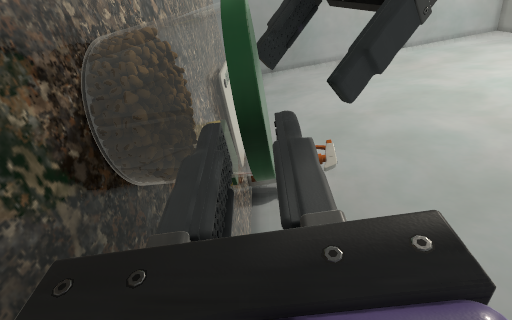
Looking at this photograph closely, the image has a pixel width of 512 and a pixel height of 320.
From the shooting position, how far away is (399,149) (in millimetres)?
965

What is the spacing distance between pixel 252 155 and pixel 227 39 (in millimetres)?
64

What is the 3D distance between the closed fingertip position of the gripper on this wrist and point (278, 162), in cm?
4.7

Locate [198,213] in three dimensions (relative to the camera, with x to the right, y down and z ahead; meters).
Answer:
(-0.019, 0.017, 0.093)

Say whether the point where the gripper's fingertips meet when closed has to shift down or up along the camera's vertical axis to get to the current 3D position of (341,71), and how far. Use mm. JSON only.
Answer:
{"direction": "up", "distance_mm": 50}

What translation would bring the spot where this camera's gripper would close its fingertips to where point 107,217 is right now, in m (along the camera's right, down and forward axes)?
(-0.088, 0.045, 0.020)

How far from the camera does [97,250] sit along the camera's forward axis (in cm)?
16.0

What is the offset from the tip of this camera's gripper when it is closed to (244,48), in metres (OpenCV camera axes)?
(-0.004, -0.046, -0.007)

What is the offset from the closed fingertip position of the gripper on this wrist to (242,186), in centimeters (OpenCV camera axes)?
(-3.2, 7.8, 57.5)

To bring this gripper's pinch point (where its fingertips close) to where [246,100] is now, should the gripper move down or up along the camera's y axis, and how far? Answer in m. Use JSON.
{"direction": "up", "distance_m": 0.020}

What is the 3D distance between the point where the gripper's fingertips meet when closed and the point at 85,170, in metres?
0.095

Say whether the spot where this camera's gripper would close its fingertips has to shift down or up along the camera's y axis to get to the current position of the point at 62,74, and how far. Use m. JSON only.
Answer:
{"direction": "up", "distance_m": 0.036}

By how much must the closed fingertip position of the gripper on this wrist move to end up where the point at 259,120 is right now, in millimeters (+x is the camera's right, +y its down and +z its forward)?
(4, -11, 0)

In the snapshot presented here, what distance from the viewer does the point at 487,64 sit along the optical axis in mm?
1512

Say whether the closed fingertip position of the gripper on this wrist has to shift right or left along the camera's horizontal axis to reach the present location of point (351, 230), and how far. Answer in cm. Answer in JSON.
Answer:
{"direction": "right", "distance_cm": 2.3}

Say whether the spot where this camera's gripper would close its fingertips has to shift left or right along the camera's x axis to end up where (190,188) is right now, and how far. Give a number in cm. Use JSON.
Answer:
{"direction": "left", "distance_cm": 2.2}

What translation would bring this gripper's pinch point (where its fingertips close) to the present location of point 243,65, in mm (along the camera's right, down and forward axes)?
(-4, -38, -7)

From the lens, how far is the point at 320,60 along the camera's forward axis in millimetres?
2182
